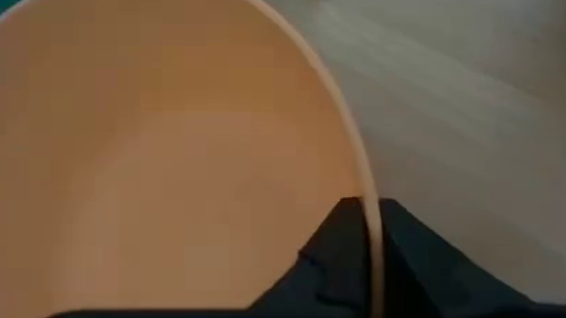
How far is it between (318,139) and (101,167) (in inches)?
3.24

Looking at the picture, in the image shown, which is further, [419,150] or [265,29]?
[419,150]

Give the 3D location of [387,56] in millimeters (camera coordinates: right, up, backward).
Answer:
(44, 43, -184)

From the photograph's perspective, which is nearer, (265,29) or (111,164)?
(265,29)

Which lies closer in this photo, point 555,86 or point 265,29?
point 265,29

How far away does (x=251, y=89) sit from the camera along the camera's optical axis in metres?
0.141

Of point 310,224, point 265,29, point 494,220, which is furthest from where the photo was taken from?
point 494,220

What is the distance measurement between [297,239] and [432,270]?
0.073 meters

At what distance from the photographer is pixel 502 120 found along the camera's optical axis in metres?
0.163

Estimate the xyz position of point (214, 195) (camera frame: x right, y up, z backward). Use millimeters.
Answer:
(-22, -12, -152)

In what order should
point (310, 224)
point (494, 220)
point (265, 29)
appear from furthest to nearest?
point (494, 220) → point (310, 224) → point (265, 29)

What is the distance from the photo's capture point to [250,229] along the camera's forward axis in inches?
5.76

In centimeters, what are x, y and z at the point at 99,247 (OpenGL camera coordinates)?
(-6.4, -3.1, -16.4)

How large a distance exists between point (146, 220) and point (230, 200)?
0.108 feet

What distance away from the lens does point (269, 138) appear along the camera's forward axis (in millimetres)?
144

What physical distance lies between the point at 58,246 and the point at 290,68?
0.353 feet

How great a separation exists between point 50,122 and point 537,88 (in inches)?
6.91

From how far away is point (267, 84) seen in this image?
136mm

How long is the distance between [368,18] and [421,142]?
0.198 ft

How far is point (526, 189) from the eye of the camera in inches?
6.10

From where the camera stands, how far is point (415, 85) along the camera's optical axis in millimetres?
177

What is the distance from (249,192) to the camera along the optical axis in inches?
5.80

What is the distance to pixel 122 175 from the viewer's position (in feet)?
0.541
